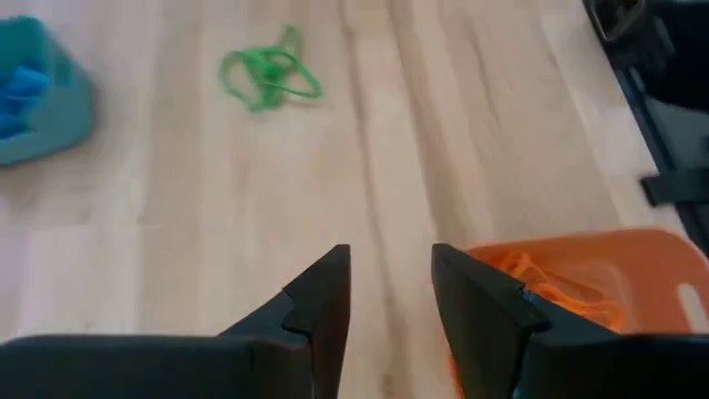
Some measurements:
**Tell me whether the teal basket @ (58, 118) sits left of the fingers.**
yep

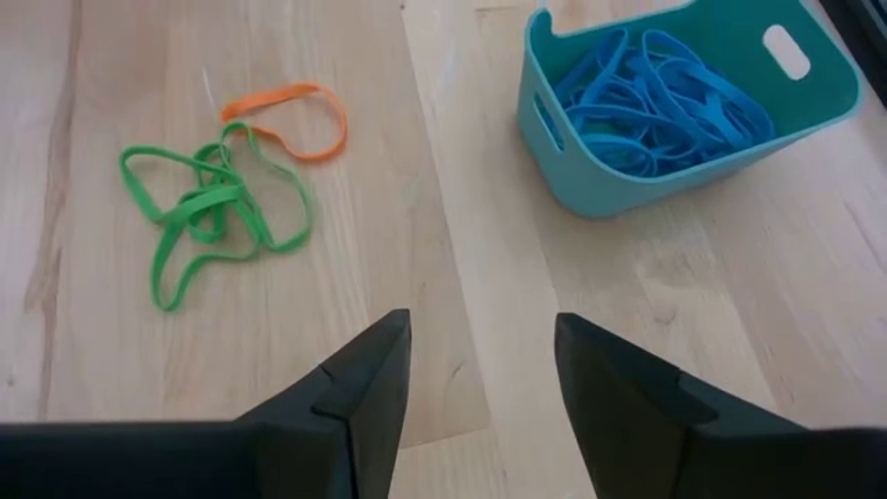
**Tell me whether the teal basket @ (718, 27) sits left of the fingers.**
nope

